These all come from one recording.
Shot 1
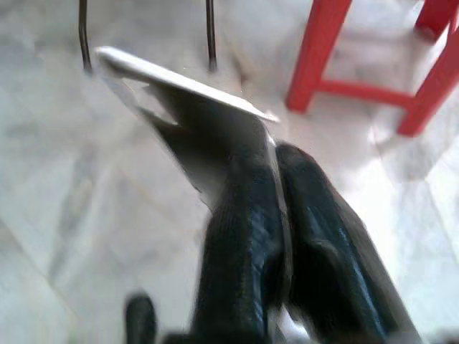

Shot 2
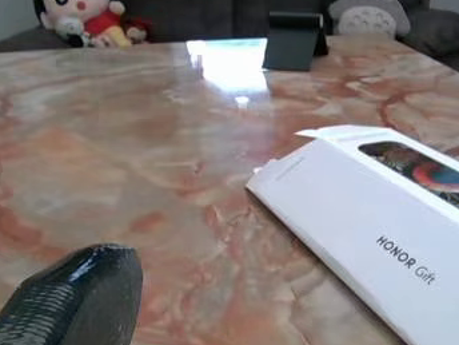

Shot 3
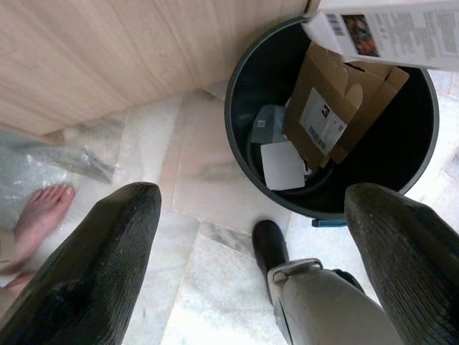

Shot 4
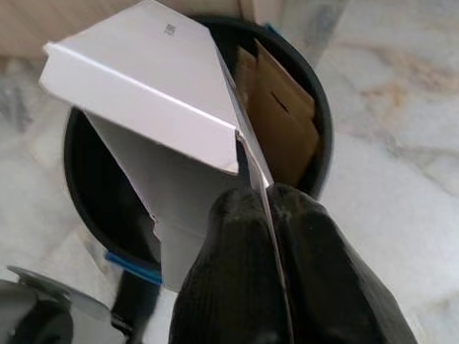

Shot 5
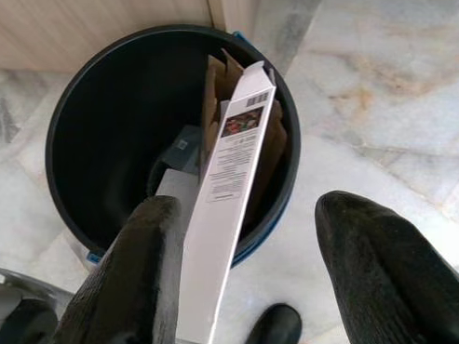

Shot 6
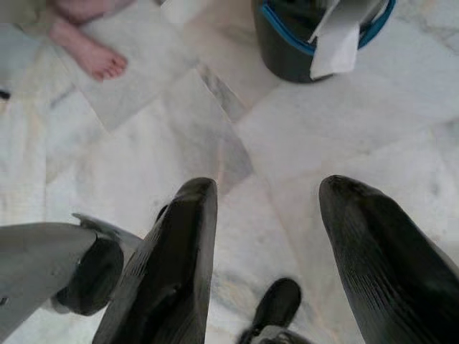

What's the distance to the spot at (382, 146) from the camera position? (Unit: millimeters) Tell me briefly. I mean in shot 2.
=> Close to 319 millimetres.
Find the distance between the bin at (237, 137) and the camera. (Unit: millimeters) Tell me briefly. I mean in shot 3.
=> 415 millimetres from the camera.
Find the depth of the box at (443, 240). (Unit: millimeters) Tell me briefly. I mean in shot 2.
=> 232 millimetres, roughly.
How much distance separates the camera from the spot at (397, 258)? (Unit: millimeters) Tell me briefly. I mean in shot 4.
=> It's roughly 616 millimetres from the lens.
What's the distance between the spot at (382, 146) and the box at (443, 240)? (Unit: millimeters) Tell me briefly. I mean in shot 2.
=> 99 millimetres
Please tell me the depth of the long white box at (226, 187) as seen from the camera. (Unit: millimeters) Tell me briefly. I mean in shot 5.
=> Roughly 338 millimetres.
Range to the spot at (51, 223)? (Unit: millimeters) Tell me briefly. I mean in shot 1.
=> About 780 millimetres.
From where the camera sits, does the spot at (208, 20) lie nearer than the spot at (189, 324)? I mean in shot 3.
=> Yes
